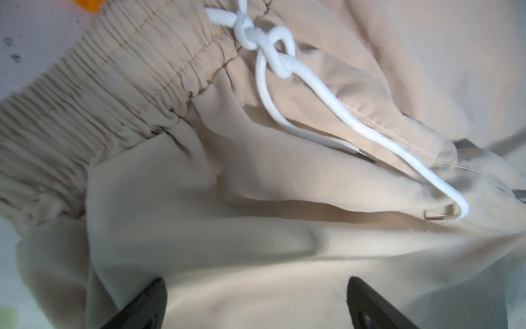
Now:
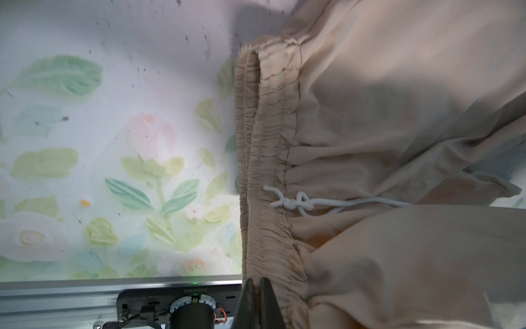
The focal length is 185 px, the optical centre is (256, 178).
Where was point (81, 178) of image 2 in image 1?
out of view
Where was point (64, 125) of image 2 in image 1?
out of view
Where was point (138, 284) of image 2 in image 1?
out of view
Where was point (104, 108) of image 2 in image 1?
out of view
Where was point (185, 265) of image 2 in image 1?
out of view
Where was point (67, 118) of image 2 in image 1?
out of view
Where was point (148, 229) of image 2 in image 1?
out of view
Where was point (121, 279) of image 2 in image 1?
out of view
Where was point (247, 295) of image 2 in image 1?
on the gripper
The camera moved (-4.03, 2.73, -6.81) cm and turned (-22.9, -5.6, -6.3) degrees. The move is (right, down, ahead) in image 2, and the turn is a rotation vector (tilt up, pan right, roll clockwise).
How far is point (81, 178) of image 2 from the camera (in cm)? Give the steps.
Match in image 1: out of view, so can't triangulate
Depth by eye ≈ 17.2 cm
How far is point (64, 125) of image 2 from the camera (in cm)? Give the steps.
Match in image 1: out of view, so can't triangulate
Depth by eye ≈ 15.0 cm
